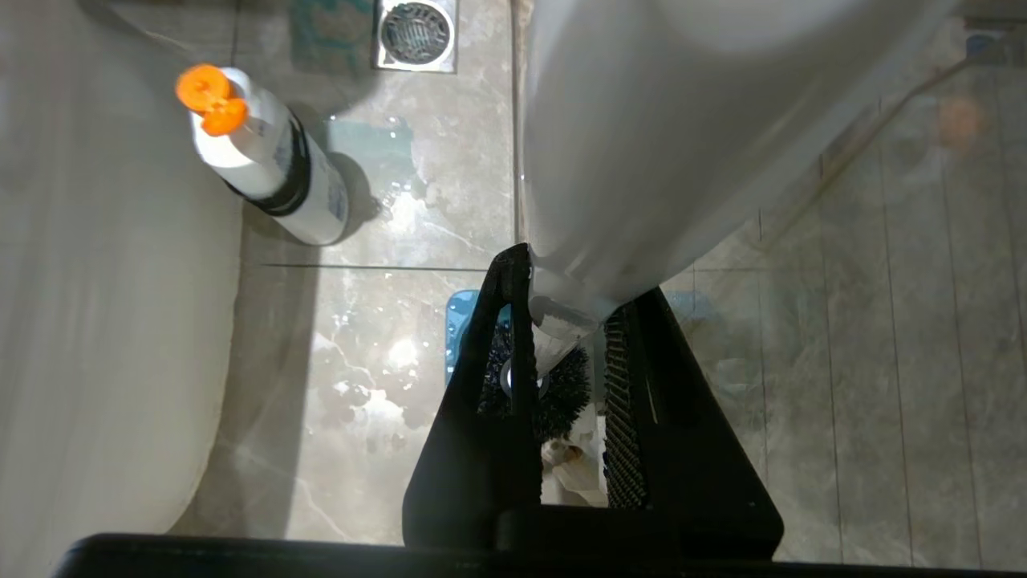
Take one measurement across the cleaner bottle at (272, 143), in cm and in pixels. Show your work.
Actual size ≈ 7.8 cm
Endpoints: (229, 186), (298, 119)
Apparent size = √((298 − 229)² + (186 − 119)²) = 96 px
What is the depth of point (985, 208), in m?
0.661
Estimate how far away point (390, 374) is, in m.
0.568
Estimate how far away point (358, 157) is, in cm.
59.2
